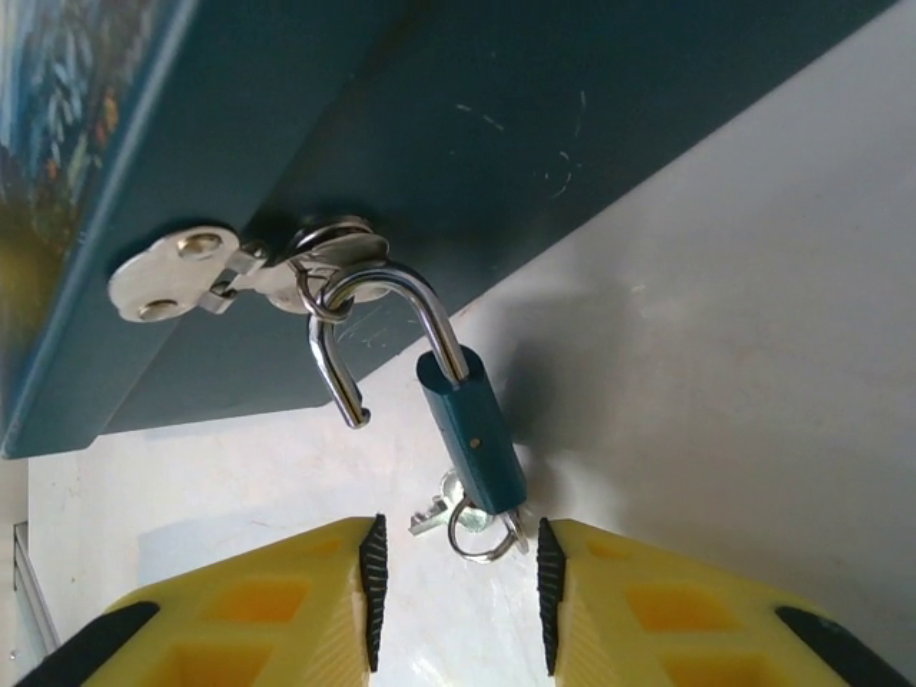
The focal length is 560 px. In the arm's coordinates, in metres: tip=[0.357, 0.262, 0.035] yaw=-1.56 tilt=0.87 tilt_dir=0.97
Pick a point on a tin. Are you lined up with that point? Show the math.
Tin: at (601, 130)
Where the gripper would land if lowered vertically: (507, 528)
Gap right in the image: about 0.024 m
Gap up in the image: about 0.064 m
Image right, in the arm's axes = (cos(yaw), sin(yaw)) = (cos(-1.56), sin(-1.56)) = (0.011, -1.000)
Image up, in the arm's axes = (-sin(yaw), cos(yaw)) = (1.000, 0.011)
Move = gap right * image right + gap up * image up = 0.024 * (0.011, -1.000) + 0.064 * (1.000, 0.011) = (0.064, -0.023) m
Goal = tip + move = (0.357, 0.262) + (0.064, -0.023) = (0.421, 0.239) m
Length of the move = sqrt(0.064^2 + (-0.023)^2) = 0.068 m
Lined up (within 0.02 m)? 0.068 >= 0.02, so no
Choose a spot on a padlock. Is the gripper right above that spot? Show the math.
Padlock: at (475, 430)
Where the gripper would land if lowered vertically: (507, 528)
Gap right in the image: about -0.002 m
Gap up in the image: about 0.019 m
Image right, in the arm's axes = (cos(yaw), sin(yaw)) = (cos(-1.56), sin(-1.56)) = (0.011, -1.000)
Image up, in the arm's axes = (-sin(yaw), cos(yaw)) = (1.000, 0.011)
Move = gap right * image right + gap up * image up = -0.002 * (0.011, -1.000) + 0.019 * (1.000, 0.011) = (0.019, 0.002) m
Goal = tip + move = (0.357, 0.262) + (0.019, 0.002) = (0.376, 0.264) m
Length of the move = sqrt(0.019^2 + 0.002^2) = 0.019 m
Lined up (within 0.02 m)? 0.019 < 0.02, so yes
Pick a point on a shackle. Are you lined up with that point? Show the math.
Shackle: at (417, 292)
Where the gripper would land if lowered vertically: (507, 528)
Gap right in the image: about -0.001 m
Gap up in the image: about 0.042 m
Image right, in the arm's axes = (cos(yaw), sin(yaw)) = (cos(-1.56), sin(-1.56)) = (0.011, -1.000)
Image up, in the arm's axes = (-sin(yaw), cos(yaw)) = (1.000, 0.011)
Move = gap right * image right + gap up * image up = -0.001 * (0.011, -1.000) + 0.042 * (1.000, 0.011) = (0.042, 0.001) m
Goal = tip + move = (0.357, 0.262) + (0.042, 0.001) = (0.399, 0.263) m
Length of the move = sqrt(0.042^2 + 0.001^2) = 0.042 m
Lined up (within 0.02 m)? 0.042 >= 0.02, so no
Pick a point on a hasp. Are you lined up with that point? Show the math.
Hasp: at (171, 279)
Where the gripper would land if lowered vertically: (507, 528)
Gap right in the image: about -0.012 m
Gap up in the image: about 0.042 m
Image right, in the arm's axes = (cos(yaw), sin(yaw)) = (cos(-1.56), sin(-1.56)) = (0.011, -1.000)
Image up, in the arm's axes = (-sin(yaw), cos(yaw)) = (1.000, 0.011)
Move = gap right * image right + gap up * image up = -0.012 * (0.011, -1.000) + 0.042 * (1.000, 0.011) = (0.042, 0.012) m
Goal = tip + move = (0.357, 0.262) + (0.042, 0.012) = (0.399, 0.274) m
Length of the move = sqrt(0.042^2 + 0.012^2) = 0.044 m
Lined up (within 0.02 m)? 0.044 >= 0.02, so no
